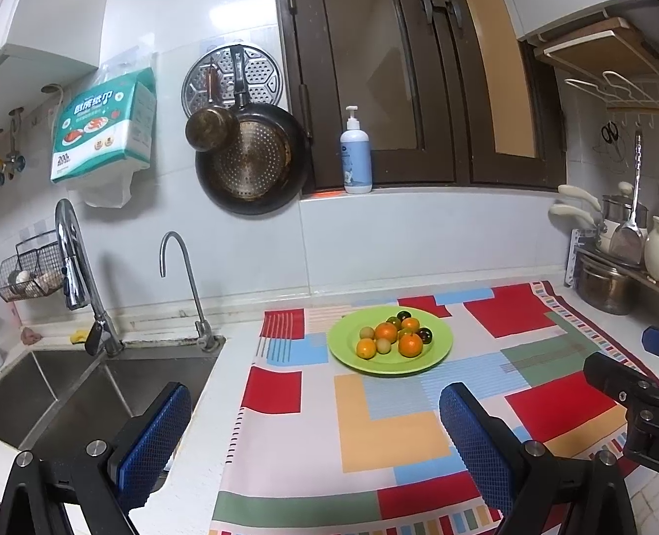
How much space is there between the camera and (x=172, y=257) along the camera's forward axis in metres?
0.612

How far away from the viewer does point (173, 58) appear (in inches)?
18.55

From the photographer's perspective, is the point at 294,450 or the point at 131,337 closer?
the point at 294,450

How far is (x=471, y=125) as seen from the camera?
24.26 inches

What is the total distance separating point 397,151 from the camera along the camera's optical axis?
25.10 inches

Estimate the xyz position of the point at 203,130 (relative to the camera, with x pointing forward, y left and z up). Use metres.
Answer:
(0.447, 0.209, 0.240)

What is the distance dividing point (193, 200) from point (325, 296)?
1.145ft

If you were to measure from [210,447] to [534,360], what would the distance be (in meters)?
0.515

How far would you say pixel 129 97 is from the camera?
0.415 metres

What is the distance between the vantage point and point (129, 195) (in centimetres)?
52.4

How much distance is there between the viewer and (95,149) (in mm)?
415

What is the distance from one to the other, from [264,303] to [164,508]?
18.42 inches

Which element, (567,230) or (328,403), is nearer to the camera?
(328,403)

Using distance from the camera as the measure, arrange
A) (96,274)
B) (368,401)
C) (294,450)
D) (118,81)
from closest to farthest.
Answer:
1. (294,450)
2. (368,401)
3. (118,81)
4. (96,274)

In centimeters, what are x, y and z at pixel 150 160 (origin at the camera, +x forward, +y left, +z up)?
(51.0, 35.9, 22.9)

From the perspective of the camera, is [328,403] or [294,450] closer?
[294,450]

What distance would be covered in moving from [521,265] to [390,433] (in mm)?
579

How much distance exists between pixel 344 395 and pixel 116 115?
0.638m

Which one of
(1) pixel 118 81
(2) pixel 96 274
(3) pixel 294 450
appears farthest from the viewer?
(2) pixel 96 274

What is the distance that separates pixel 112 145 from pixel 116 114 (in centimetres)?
6.8

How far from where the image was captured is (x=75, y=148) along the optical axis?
413 mm

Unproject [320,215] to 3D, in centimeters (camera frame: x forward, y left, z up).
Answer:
(60.5, 1.8, 10.5)

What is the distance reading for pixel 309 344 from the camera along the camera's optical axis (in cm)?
53.7
